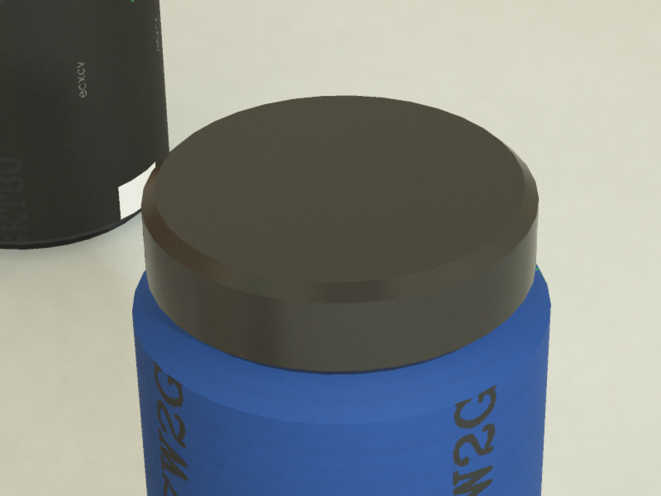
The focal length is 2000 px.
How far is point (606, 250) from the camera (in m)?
0.522
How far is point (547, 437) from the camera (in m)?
0.455
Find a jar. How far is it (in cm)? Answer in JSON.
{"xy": [341, 307], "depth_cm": 26.4}
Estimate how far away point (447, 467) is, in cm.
28.0
